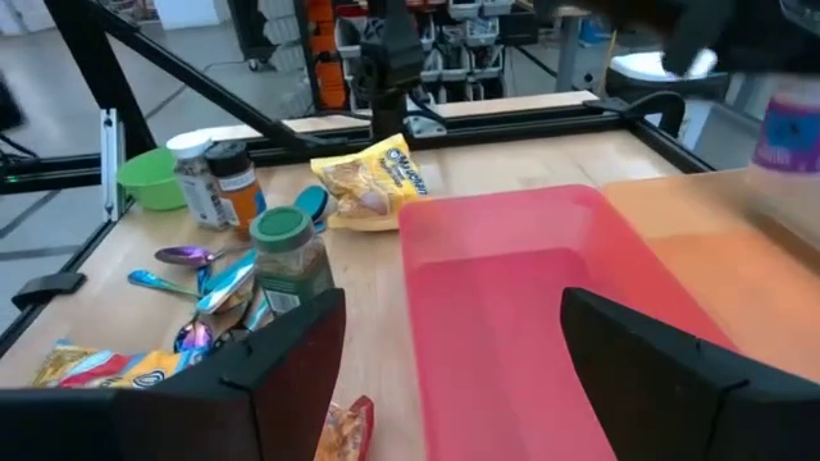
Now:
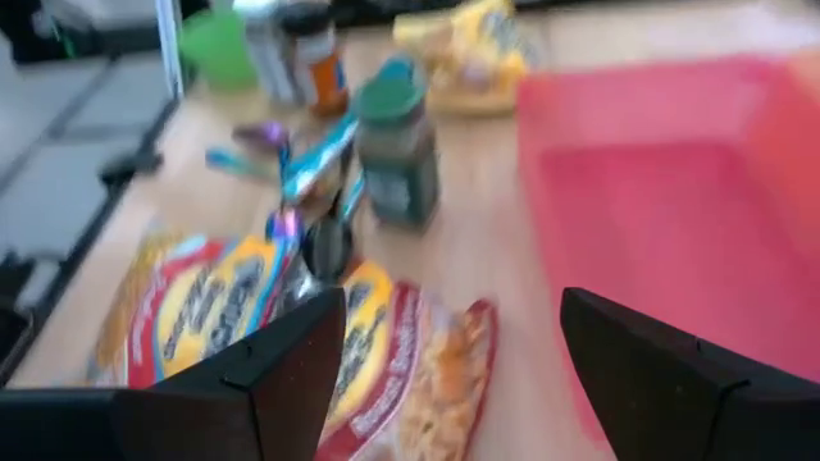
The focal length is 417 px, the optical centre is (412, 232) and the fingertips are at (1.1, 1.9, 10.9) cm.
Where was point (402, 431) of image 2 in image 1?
out of view
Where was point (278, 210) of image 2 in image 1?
[190, 324]
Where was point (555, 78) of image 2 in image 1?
[430, 204]
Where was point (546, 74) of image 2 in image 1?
[423, 201]
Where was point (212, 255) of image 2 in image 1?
[115, 368]
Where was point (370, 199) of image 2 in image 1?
[272, 311]
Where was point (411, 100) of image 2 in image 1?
[300, 227]
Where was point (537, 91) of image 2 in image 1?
[415, 215]
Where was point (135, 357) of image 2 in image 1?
out of view
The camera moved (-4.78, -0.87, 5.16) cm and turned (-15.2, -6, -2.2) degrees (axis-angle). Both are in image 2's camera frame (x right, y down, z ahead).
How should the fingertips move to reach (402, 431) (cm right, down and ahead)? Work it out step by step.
Match in image 1: out of view, so can't triangulate
Estimated depth ≈ 19.5 cm
Right of the camera = (x - centre x) * depth / focal length = (402 - 412) * 19.5 / 417 = -0.5 cm
Down from the camera = (y - centre y) * depth / focal length = (431 - 232) * 19.5 / 417 = 9.3 cm
Offset = (right, down, depth) - fingertips = (-0.5, 9.3, 19.5) - (1.1, 1.9, 10.9) = (-1.6, 7.4, 8.6) cm
Is that point where the fingertips would close? no
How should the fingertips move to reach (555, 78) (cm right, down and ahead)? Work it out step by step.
Match in image 1: (430, 204)
Lens distortion: small
Corrected for the turn = (430, 204) rotated by (15.2, 6, 2.2) degrees = (480, 89)
Parallax in x = 480 - 555 = -75 px
Pixels from centre = 480 - 412 = 68 px
Depth = (focal length * move right - pixels from centre * move ahead) / parallax = (417 * (-4.78) - 68 * 5.16) / (-75) = (-1993.26 - 350.88) / (-75) = -2344.14 / (-75) = 31.3 cm
Right of the camera = (x - centre x) * depth / focal length = (555 - 412) * 31.3 / 417 = 10.7 cm
Down from the camera = (y - centre y) * depth / focal length = (78 - 232) * 31.3 / 417 = -11.6 cm
Offset = (right, down, depth) - fingertips = (10.7, -11.6, 31.3) - (1.1, 1.9, 10.9) = (9.6, -13.5, 20.4) cm
Is that point where the fingertips would close? no
